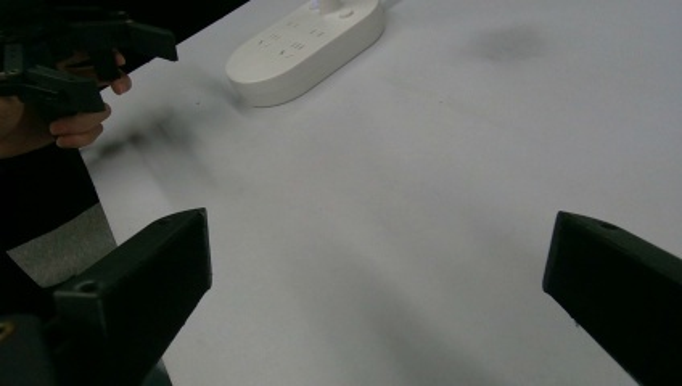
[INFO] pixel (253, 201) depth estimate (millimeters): 266
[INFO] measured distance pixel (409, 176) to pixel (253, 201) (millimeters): 118
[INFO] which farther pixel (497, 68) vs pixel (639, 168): pixel (497, 68)
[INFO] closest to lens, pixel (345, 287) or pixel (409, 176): pixel (345, 287)
